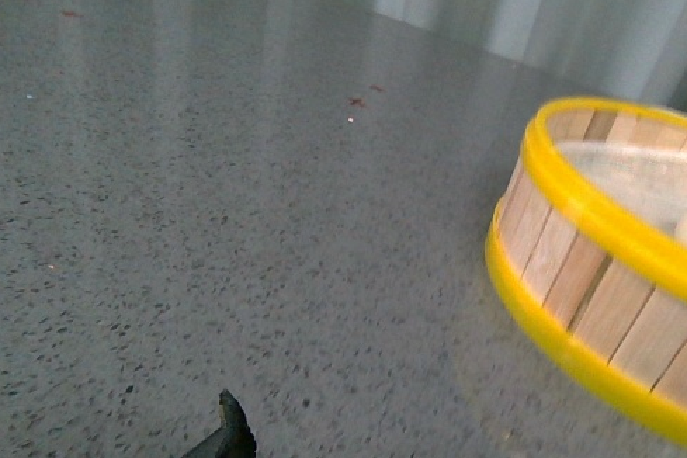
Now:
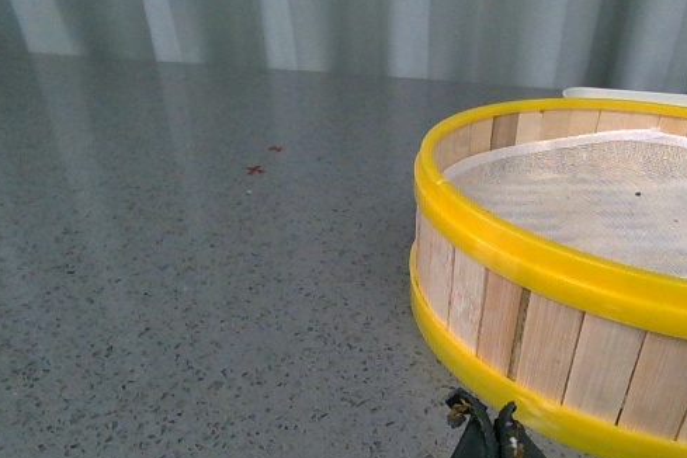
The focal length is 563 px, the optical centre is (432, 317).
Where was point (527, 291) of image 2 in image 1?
[609, 259]
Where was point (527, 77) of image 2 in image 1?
[615, 86]
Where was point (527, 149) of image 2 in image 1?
[615, 149]
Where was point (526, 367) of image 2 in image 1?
[586, 325]
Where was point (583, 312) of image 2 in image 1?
[654, 287]
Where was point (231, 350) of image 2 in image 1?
[327, 248]
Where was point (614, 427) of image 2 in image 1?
[648, 393]
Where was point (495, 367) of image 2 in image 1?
[557, 319]
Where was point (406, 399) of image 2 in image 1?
[472, 328]
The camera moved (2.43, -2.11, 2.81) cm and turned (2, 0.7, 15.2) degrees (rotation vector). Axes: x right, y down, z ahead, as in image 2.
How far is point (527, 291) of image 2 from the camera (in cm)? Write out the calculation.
Same point in image 1: (609, 259)
Lens distortion: small
Without the rotation = (609, 259) rotated by (-2, -0.7, -15.2) degrees = (582, 236)
Disparity in x = 582 − 527 = 55 px
Pixels from centre = 582 − 432 = 150 px
Depth = (focal length × move right − pixels from centre × move ahead) / disparity = (563 × 2.43 − 150 × 2.81) / 55 = (1368.09 − 421.5) / 55 = 946.59 / 55 = 17.2 cm
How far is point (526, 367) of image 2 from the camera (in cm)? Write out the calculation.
Same point in image 1: (586, 325)
Lens distortion: small
Without the rotation = (586, 325) rotated by (-2, -0.7, -15.2) degrees = (578, 305)
Disparity in y = 305 − 367 = -62 px
Pixels from centre = 305 − 317 = -12 px
Depth = (focal length × move down − pixels from centre × move ahead) / disparity = (563 × (-2.11) − (-12) × 2.81) / (-62) = (-1187.93 − (-33.72)) / (-62) = -1154.21 / (-62) = 18.6 cm
